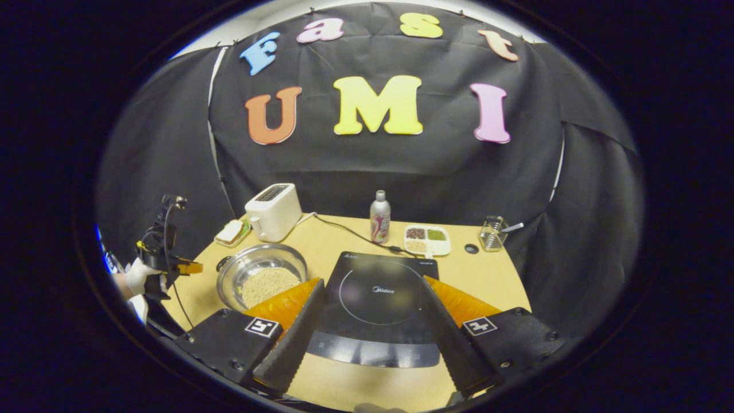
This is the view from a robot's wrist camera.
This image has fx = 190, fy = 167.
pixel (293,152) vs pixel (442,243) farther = pixel (293,152)
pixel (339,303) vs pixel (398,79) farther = pixel (398,79)
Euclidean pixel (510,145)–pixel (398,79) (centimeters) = 56
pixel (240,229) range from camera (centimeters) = 67
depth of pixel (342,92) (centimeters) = 62
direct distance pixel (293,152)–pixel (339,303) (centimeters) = 74
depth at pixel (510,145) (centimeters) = 57
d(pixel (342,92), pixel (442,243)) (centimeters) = 78
